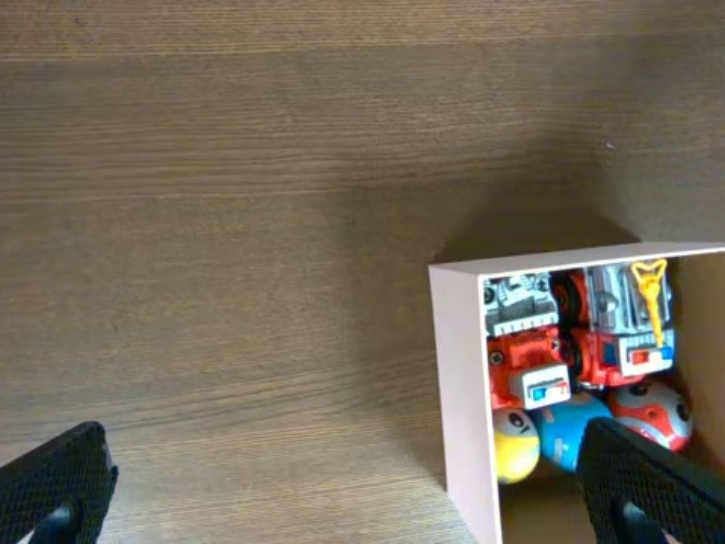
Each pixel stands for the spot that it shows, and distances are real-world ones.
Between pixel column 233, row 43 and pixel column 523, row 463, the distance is 36.3 cm.
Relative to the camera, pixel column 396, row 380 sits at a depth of 38.4 cm.
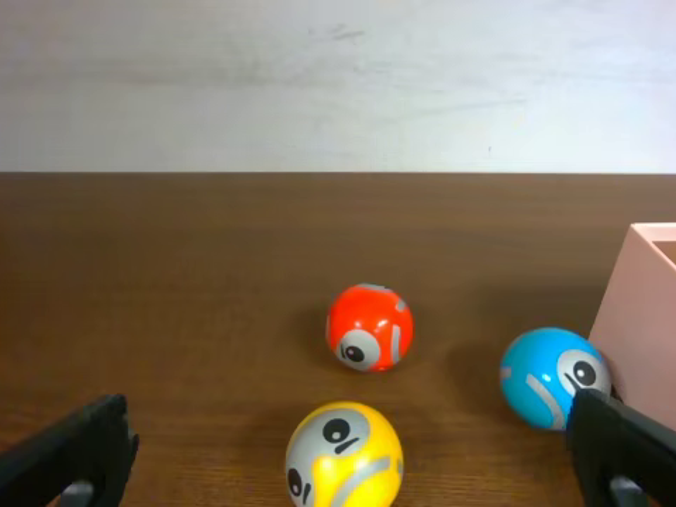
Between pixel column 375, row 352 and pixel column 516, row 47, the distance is 42.5 cm.
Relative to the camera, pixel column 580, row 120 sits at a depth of 56.0 cm.
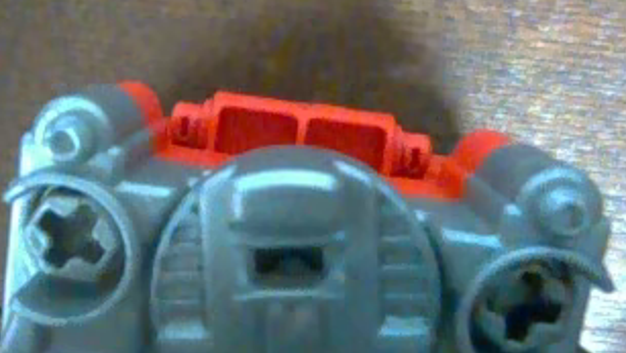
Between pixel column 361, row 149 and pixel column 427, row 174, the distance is 0.9 cm.
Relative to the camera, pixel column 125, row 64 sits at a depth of 11.0 cm.
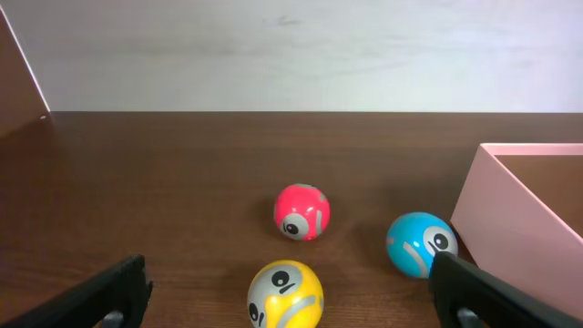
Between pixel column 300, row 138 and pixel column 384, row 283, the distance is 29.9 cm.
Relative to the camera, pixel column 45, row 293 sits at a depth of 26.8 cm.
